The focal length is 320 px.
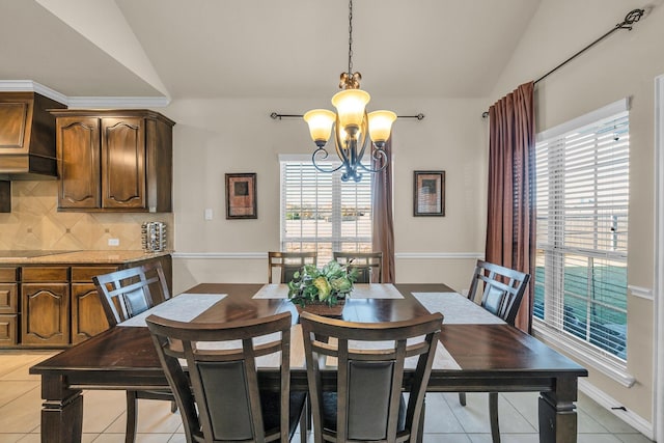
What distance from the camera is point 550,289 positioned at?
108 inches

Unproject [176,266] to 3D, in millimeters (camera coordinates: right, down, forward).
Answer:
(-1755, 505, 3652)

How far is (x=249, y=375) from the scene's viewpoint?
995 mm

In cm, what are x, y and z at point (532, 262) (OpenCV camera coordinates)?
(169, 35, 272)

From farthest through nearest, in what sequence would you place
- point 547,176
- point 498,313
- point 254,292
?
point 547,176 > point 254,292 > point 498,313

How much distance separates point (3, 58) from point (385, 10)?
3297mm

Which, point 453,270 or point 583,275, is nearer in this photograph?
point 583,275

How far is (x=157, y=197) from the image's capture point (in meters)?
3.33

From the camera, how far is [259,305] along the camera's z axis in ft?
6.06

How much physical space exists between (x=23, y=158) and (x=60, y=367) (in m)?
2.97

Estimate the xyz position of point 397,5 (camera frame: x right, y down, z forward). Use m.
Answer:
(0.57, -1.87, 2.79)

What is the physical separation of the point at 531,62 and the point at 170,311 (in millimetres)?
3463

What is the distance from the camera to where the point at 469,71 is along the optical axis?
3309 mm

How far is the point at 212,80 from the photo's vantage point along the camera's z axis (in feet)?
11.2

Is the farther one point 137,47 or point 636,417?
point 137,47

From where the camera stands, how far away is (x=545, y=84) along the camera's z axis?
2719 mm

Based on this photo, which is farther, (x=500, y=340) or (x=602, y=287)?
(x=602, y=287)

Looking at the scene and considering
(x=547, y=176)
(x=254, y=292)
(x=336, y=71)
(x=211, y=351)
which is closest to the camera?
(x=211, y=351)

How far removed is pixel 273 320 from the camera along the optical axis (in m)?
0.95

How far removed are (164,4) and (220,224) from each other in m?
2.10

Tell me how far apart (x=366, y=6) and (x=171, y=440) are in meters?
3.46

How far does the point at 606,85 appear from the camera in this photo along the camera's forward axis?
2.13 meters

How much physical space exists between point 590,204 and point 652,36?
1.06 meters
